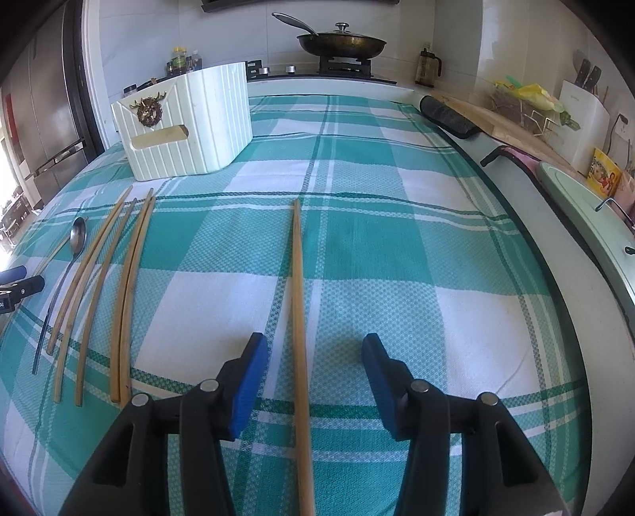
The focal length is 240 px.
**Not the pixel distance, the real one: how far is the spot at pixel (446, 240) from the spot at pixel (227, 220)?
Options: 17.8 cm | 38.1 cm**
17.8 cm

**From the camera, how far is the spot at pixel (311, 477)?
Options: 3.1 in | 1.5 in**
3.1 in

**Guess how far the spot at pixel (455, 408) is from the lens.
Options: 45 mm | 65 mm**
65 mm

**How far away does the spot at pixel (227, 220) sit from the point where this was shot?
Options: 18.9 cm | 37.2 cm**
18.9 cm

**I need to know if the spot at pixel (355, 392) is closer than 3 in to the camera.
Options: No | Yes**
No

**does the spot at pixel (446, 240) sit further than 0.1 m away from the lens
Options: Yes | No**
Yes

